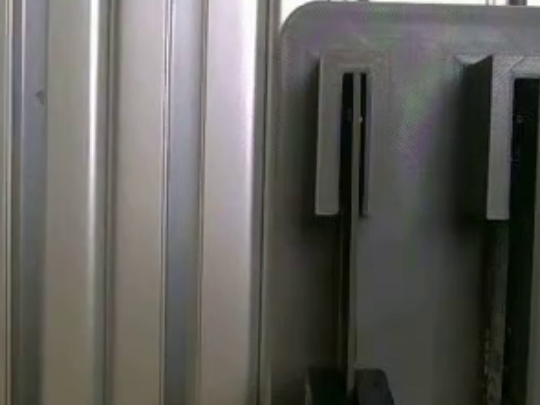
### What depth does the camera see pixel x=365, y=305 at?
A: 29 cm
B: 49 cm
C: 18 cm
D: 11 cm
C

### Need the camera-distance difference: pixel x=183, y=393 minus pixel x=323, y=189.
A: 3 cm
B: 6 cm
A

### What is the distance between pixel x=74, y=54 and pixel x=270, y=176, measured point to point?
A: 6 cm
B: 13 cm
A

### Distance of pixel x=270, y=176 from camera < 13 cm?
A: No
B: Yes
A

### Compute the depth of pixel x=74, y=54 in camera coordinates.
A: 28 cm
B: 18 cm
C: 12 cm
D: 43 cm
B

